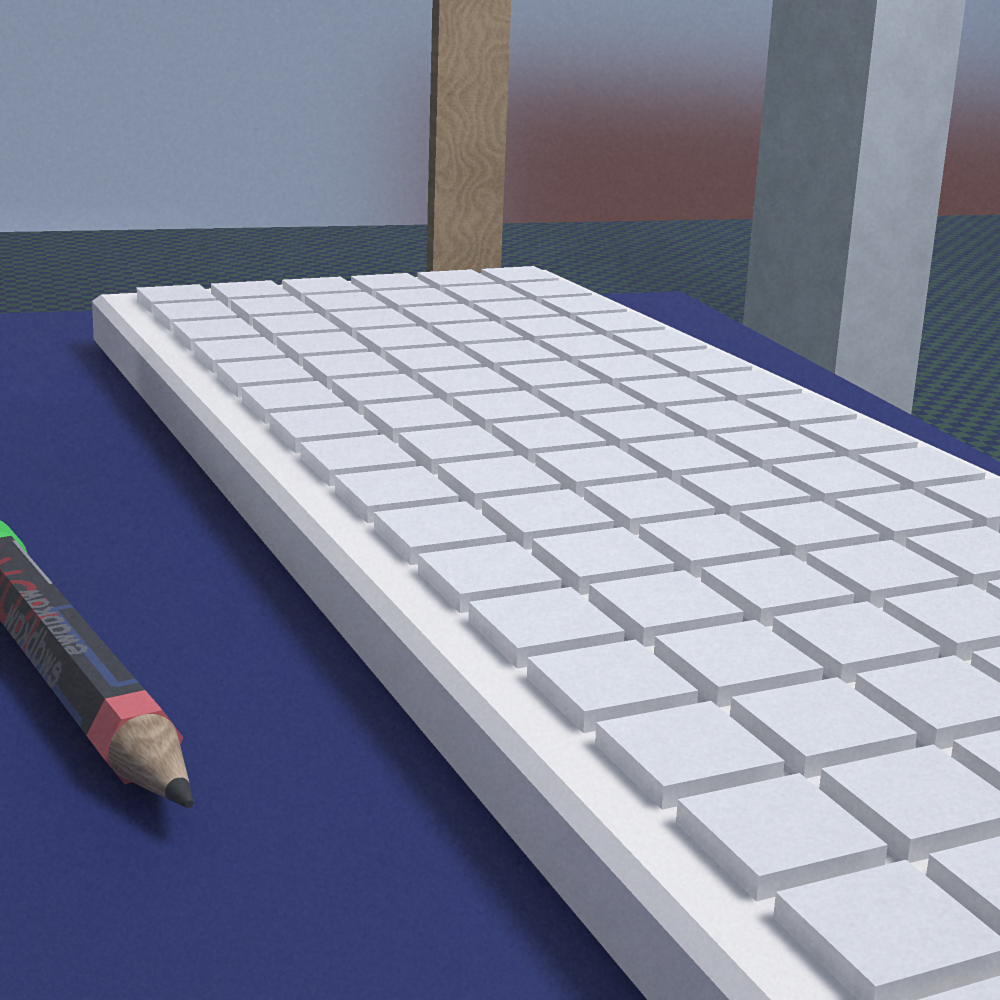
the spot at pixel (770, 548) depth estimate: 24.6 centimetres
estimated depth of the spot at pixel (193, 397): 32.3 centimetres
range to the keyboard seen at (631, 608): 22.2 centimetres
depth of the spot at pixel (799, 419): 31.2 centimetres
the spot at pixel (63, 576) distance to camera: 26.8 centimetres
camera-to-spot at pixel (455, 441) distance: 29.1 centimetres
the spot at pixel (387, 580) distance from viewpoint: 23.6 centimetres
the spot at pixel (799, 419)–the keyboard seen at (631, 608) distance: 10.4 centimetres
